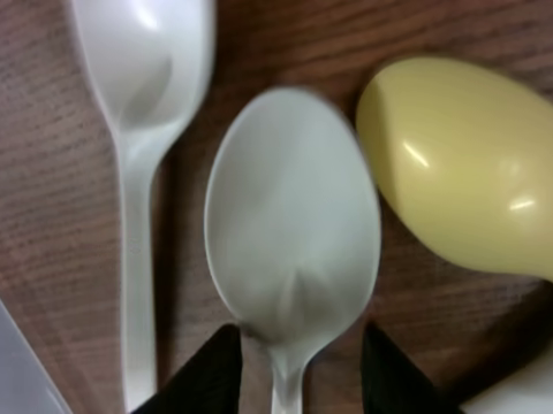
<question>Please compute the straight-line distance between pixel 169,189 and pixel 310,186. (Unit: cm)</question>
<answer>~3.6 centimetres.</answer>
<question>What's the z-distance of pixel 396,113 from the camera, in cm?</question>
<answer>~6.9 centimetres.</answer>
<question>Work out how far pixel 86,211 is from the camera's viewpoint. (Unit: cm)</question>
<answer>~9.8 centimetres.</answer>
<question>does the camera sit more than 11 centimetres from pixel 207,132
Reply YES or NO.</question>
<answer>NO.</answer>
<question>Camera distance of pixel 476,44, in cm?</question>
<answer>~6.8 centimetres.</answer>
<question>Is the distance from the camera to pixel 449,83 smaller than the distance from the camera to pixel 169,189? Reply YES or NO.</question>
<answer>YES.</answer>
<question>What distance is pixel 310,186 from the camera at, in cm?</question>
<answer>~7.7 centimetres.</answer>
